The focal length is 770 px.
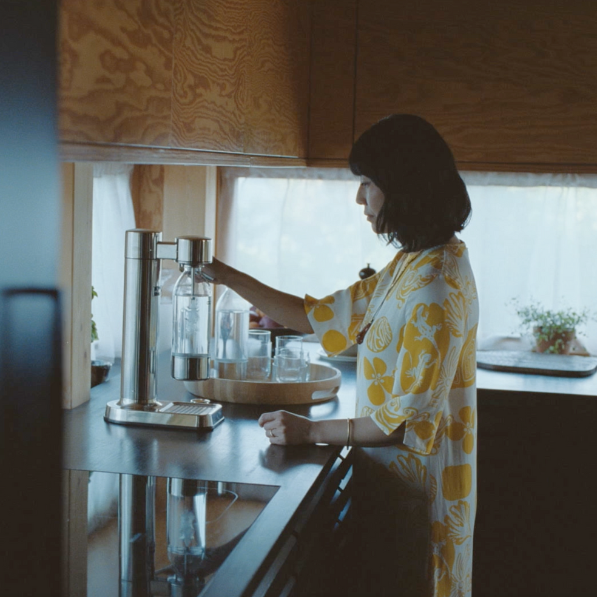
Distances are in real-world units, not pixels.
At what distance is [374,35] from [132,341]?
1.36 metres

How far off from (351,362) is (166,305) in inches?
26.3

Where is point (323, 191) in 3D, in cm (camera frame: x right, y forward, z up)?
(10, 314, 44)

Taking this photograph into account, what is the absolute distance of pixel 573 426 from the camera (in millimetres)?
2459

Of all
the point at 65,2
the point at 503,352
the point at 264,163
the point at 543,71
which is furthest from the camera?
the point at 503,352

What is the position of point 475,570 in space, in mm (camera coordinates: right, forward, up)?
(596, 2588, -914)

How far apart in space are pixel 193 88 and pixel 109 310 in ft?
4.60

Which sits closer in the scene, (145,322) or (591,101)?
(145,322)

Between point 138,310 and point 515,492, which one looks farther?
point 515,492

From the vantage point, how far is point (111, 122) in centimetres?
97

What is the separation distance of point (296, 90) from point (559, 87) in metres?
0.80

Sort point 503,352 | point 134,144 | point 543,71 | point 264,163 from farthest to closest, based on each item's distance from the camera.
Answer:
1. point 503,352
2. point 543,71
3. point 264,163
4. point 134,144

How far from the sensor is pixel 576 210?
9.72 feet

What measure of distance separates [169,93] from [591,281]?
2.27 meters

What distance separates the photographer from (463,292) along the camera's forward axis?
4.98 feet

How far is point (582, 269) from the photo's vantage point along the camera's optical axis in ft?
9.84

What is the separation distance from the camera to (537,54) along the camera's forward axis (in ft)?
7.75

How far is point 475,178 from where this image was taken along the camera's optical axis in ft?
9.76

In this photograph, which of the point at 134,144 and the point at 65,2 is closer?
the point at 65,2

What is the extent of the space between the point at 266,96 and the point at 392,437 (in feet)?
2.96

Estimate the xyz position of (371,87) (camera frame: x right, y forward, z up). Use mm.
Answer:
(233, 2457, 674)

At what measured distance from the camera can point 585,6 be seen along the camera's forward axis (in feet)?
7.70

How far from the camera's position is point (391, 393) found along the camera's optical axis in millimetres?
1605
